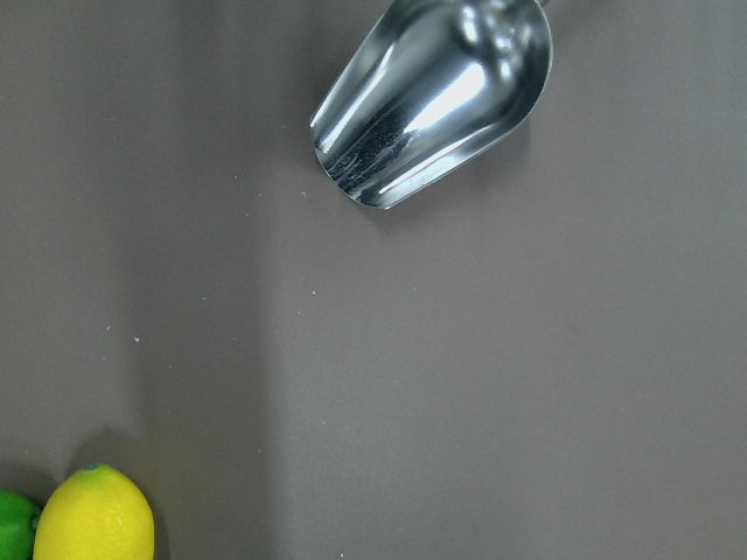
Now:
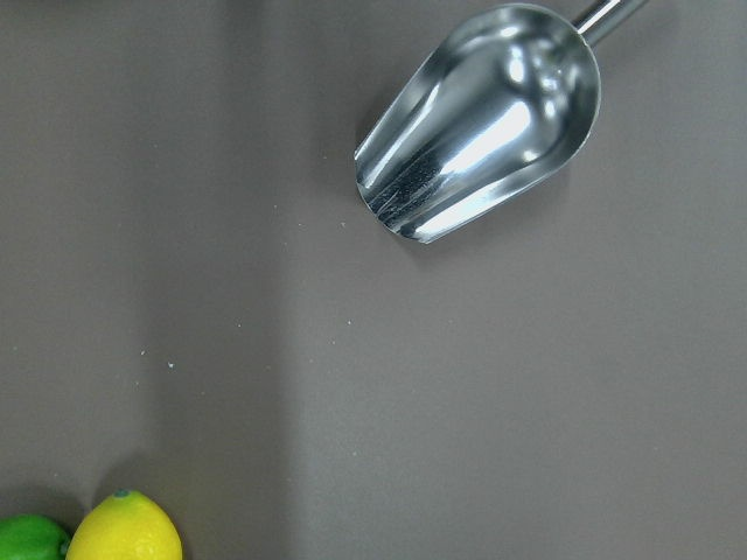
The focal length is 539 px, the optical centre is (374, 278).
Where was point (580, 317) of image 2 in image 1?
[544, 279]
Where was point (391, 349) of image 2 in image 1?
[357, 316]
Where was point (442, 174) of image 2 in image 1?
[401, 138]
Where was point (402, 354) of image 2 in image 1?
[367, 321]
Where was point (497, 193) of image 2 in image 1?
[455, 155]
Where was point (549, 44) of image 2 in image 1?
[501, 4]
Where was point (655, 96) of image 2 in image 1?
[613, 54]
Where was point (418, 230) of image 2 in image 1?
[378, 196]
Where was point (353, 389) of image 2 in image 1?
[320, 357]
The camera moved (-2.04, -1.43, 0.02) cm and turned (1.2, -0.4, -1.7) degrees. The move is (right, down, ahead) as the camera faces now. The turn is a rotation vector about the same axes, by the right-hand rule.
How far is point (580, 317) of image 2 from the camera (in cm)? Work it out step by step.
In image 1: (544, 279)
Lens distortion: small
Without the rotation = (544, 279) rotated by (-1.2, 0.4, 1.7) degrees = (548, 295)
Disparity in x = 548 − 580 = -32 px
Pixels from centre = 548 − 374 = 174 px
Depth = (focal length × move right − pixels from centre × move ahead) / disparity = (539 × (-2.04) − 174 × 0.02) / (-32) = (-1099.56 − 3.48) / (-32) = -1103.04 / (-32) = 34.5 cm
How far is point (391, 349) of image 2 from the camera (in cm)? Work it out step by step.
In image 1: (357, 316)
Lens distortion: small
Without the rotation = (357, 316) rotated by (-1.2, 0.4, 1.7) degrees = (359, 327)
Disparity in x = 359 − 391 = -32 px
Pixels from centre = 359 − 374 = -15 px
Depth = (focal length × move right − pixels from centre × move ahead) / disparity = (539 × (-2.04) − (-15) × 0.02) / (-32) = (-1099.56 − (-0.3)) / (-32) = -1099.26 / (-32) = 34.4 cm
